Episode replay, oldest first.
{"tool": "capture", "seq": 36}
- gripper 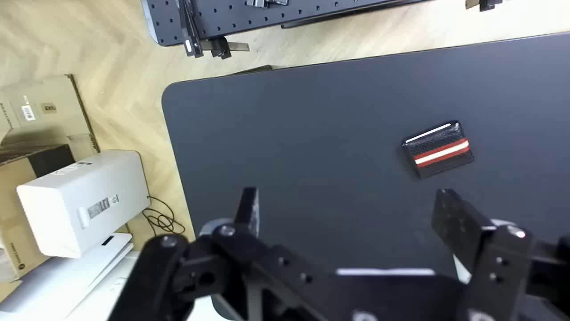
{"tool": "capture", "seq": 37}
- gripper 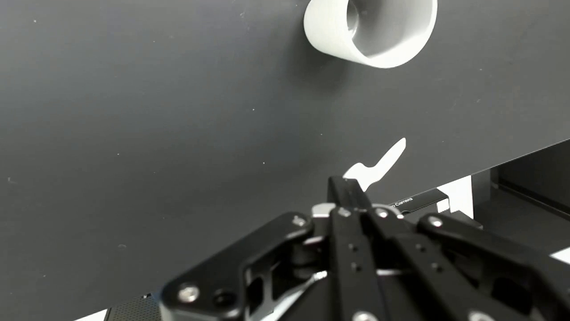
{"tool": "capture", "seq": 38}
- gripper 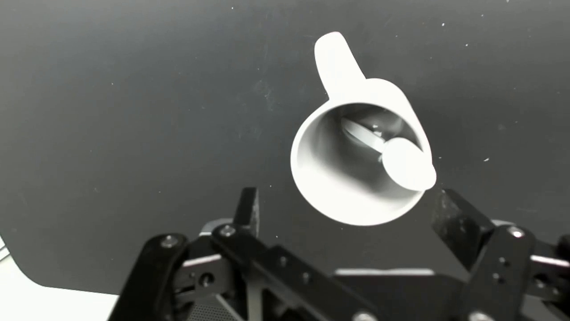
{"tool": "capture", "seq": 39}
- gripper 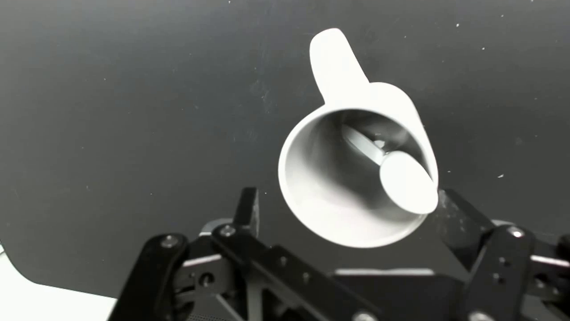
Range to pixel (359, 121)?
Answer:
~28.7 cm.
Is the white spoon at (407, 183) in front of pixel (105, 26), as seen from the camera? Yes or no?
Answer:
Yes.
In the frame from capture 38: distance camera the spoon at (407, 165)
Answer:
~20.3 cm.
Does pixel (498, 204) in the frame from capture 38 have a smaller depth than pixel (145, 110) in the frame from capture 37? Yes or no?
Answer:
Yes.
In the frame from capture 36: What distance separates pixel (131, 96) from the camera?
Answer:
~167.9 cm.
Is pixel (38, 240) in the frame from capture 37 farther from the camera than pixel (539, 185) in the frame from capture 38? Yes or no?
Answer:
Yes.
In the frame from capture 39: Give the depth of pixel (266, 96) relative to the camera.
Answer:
~31.7 cm.
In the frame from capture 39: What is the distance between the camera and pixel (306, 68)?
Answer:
~29.4 cm.
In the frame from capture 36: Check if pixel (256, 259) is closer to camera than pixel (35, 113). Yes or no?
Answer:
Yes.
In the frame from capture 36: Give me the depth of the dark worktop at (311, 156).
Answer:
~72.6 cm.
